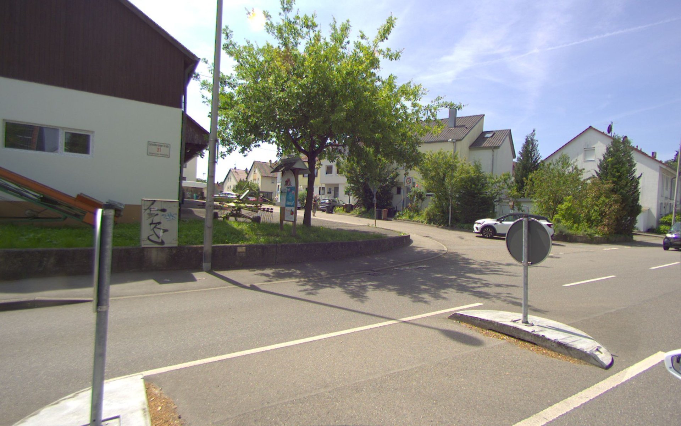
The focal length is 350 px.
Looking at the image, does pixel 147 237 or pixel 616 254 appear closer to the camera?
pixel 147 237

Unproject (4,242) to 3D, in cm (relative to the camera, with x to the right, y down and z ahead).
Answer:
(-645, 49, 664)

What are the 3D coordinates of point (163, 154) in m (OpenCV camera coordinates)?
(-5.66, -1.85, 11.03)

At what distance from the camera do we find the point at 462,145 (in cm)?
3254

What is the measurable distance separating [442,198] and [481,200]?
9.39 ft

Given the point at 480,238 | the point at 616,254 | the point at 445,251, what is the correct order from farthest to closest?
the point at 480,238, the point at 616,254, the point at 445,251

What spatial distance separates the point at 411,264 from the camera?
1029 cm

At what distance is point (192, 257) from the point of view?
26.7ft

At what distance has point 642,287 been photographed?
7.59 m

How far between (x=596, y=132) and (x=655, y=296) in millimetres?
39845

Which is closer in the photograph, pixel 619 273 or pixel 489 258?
pixel 619 273

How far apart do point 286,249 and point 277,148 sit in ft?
20.1

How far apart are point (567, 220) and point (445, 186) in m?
8.13

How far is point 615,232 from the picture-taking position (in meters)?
23.3

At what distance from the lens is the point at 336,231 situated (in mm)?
12348

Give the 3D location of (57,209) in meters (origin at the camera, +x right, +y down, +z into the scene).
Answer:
(-7.09, -0.13, 8.66)

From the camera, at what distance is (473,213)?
79.8ft

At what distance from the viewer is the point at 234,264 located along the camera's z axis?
8.67 m

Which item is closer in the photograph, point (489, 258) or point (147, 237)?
point (147, 237)

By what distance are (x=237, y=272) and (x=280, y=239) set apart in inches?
75.2

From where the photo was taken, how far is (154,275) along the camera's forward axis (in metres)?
7.36

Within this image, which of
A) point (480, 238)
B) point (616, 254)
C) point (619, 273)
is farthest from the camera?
point (480, 238)

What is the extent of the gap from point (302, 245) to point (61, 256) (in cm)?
527
